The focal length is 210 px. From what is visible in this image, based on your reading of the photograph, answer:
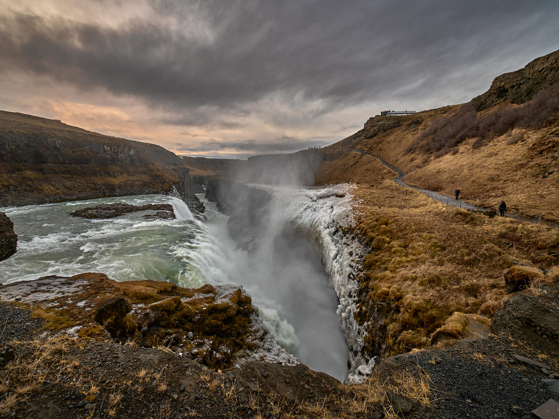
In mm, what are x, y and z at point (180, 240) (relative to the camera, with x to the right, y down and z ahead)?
(-11986, 3656, 24469)

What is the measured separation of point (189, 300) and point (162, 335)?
301cm

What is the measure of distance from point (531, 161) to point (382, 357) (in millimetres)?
25858

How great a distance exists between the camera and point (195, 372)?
5.50 metres

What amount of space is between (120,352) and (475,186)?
1257 inches

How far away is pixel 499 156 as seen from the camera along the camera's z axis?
2611 cm

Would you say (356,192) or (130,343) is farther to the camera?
(356,192)

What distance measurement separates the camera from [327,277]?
68.1ft

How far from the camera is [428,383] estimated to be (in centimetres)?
553

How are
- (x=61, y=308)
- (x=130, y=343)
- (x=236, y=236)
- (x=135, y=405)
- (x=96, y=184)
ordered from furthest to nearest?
(x=96, y=184)
(x=236, y=236)
(x=61, y=308)
(x=130, y=343)
(x=135, y=405)

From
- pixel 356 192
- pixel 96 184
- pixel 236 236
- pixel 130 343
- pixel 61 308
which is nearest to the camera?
pixel 130 343

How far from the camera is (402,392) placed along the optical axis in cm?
539

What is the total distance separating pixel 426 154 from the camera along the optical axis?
143 ft

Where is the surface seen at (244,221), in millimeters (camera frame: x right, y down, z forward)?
(-8642, 2898, 49191)

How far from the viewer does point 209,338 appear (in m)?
9.96

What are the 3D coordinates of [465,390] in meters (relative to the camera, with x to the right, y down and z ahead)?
(4.36, 4.27, 5.21)

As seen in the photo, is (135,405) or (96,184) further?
(96,184)

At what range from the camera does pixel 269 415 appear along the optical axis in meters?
4.96

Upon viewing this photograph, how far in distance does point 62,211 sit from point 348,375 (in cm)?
4950

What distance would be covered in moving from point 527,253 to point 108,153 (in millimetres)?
93239

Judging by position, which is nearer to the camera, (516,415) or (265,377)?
(516,415)

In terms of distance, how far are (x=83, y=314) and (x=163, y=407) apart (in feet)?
19.0

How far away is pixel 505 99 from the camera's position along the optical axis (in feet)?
131
